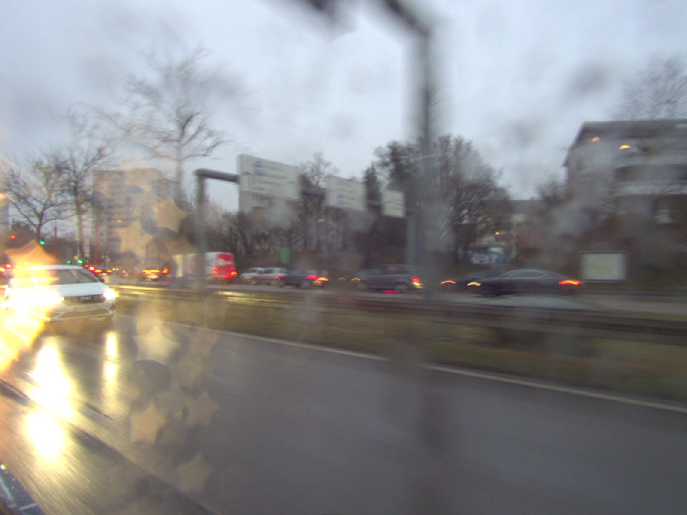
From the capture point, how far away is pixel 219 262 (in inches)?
1376

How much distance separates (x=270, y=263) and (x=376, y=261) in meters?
16.7

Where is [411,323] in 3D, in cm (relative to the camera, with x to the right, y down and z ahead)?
(159, 153, 1020)

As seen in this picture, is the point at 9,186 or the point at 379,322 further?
the point at 9,186

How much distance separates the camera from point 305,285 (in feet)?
92.6

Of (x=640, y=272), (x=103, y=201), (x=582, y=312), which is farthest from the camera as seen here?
(x=640, y=272)

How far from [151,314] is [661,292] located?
27.5 metres

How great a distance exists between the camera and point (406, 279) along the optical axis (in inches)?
913

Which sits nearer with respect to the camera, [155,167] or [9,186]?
[155,167]

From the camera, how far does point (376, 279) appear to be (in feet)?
79.5

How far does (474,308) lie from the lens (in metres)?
6.85

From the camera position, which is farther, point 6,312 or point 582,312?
point 6,312

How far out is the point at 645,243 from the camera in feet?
99.5

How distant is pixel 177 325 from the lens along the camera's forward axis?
10.4 metres

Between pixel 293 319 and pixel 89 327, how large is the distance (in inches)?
219

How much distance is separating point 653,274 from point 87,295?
107 feet

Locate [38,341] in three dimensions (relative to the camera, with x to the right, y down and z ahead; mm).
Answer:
(-7709, 2073, 10661)

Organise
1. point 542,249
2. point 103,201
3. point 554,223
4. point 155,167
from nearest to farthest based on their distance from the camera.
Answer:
point 155,167 → point 103,201 → point 554,223 → point 542,249

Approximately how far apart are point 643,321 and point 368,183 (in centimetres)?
2532

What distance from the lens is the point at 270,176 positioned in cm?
2402

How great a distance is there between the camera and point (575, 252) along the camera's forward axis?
33.0m

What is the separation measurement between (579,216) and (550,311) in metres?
33.8

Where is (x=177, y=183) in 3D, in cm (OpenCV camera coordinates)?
(-757, -328, 1925)
